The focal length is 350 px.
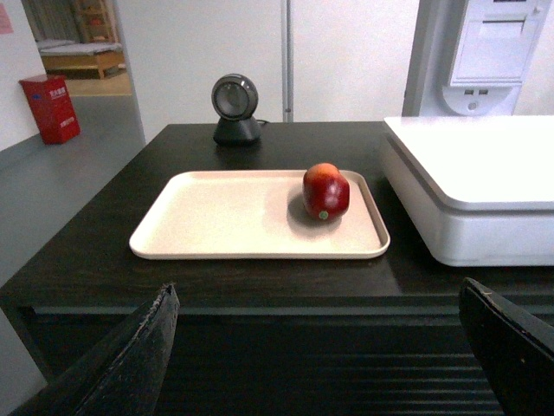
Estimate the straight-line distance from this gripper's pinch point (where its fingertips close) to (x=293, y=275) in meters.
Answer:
0.275

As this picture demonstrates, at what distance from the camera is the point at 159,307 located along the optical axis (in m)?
0.088

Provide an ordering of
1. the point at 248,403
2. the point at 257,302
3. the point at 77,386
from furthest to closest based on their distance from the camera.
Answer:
the point at 248,403, the point at 257,302, the point at 77,386

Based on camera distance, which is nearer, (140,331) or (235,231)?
(140,331)

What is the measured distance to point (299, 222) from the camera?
0.453m

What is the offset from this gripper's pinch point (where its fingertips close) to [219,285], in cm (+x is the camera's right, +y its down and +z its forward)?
(-7.9, 5.0, 25.9)

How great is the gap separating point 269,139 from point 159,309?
0.688 meters

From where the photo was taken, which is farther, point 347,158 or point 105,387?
point 347,158

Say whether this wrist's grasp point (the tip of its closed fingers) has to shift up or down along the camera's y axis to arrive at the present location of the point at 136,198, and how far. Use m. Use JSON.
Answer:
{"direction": "up", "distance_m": 0.049}

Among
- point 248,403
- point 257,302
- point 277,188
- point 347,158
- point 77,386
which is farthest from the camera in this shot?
point 347,158

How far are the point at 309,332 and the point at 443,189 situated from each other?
0.193m

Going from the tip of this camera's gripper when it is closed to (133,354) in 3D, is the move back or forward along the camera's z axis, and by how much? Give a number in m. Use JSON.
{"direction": "back", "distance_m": 0.024}

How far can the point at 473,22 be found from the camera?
52.2 centimetres

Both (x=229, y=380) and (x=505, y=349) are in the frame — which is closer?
(x=505, y=349)

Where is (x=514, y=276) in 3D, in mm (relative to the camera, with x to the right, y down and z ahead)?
(231, 62, 351)

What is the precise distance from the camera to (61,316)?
35.5 cm

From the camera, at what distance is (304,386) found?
0.380 metres

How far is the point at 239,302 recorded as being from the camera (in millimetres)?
342

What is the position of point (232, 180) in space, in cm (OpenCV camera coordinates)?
(-8.9, -5.7, 56.8)

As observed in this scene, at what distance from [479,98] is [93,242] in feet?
2.114

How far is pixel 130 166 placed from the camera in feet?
2.085

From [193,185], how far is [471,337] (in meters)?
0.509

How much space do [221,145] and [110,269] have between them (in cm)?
40.0

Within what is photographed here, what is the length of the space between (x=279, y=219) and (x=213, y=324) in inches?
6.45

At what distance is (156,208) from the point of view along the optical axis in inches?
18.65

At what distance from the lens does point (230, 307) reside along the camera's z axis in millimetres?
340

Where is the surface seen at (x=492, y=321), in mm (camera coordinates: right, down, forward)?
(50, 26, 85)
